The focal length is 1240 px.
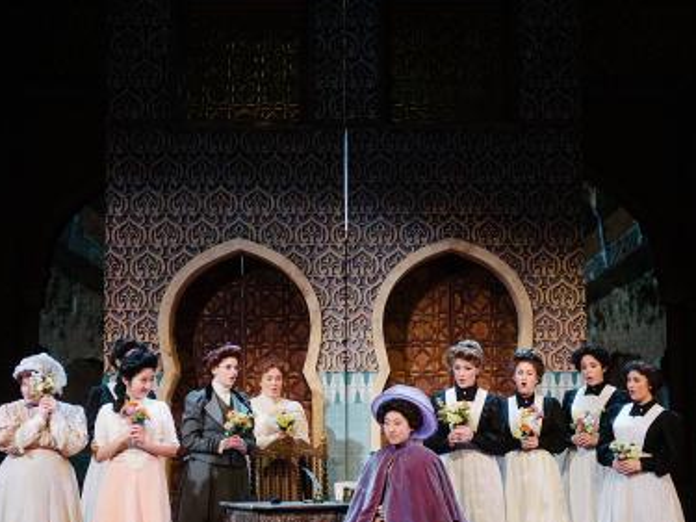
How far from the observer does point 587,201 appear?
16233mm

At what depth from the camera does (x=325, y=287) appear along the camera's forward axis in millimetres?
9626

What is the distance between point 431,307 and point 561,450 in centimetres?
218

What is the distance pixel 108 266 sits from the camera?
953 cm

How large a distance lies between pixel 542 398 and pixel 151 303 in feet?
10.3

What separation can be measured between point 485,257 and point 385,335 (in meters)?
1.04

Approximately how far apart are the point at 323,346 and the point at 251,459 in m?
1.48

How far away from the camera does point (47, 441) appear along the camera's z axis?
22.5 ft

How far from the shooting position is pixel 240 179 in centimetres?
975

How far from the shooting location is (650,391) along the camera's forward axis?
7685 mm

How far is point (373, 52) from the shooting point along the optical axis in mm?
9869

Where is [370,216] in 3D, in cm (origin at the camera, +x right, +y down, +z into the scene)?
(17, -35, 973)

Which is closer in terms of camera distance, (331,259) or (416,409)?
(416,409)

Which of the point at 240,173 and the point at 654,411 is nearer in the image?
the point at 654,411

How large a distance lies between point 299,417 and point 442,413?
46.2 inches

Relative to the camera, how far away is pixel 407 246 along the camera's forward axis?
9693mm

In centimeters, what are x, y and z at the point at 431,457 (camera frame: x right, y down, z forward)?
(47, 110, 689)

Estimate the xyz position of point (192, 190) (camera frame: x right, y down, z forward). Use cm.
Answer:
(-121, -55, 970)

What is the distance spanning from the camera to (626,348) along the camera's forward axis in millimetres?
15062

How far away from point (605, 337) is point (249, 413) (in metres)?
8.55
